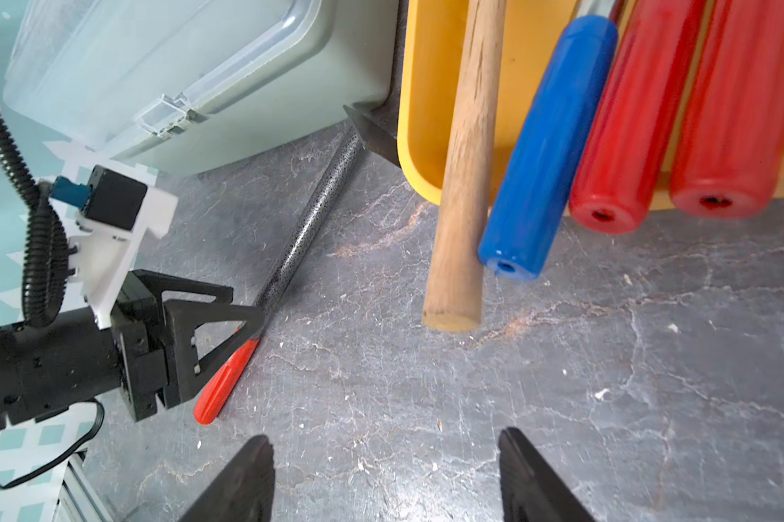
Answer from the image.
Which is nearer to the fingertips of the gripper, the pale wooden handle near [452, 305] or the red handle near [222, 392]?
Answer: the pale wooden handle
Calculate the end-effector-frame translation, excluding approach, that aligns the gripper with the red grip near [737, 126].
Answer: right 0.106 metres and up 0.074 metres
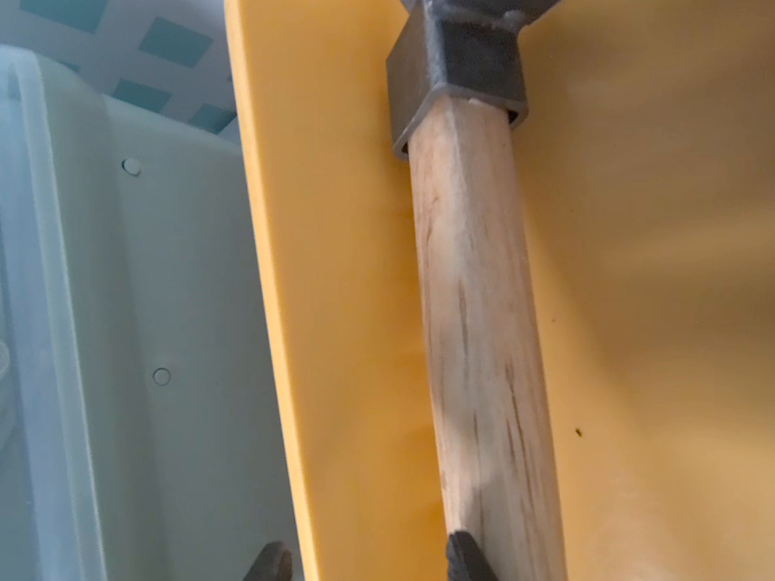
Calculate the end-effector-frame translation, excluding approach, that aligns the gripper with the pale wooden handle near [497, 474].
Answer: right 0.028 metres and up 0.019 metres
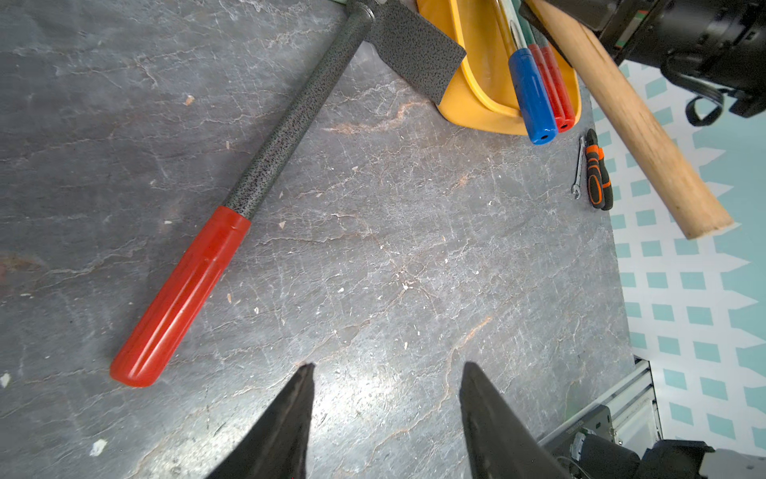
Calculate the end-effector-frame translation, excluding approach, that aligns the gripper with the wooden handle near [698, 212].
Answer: right 0.212 metres and up 0.018 metres
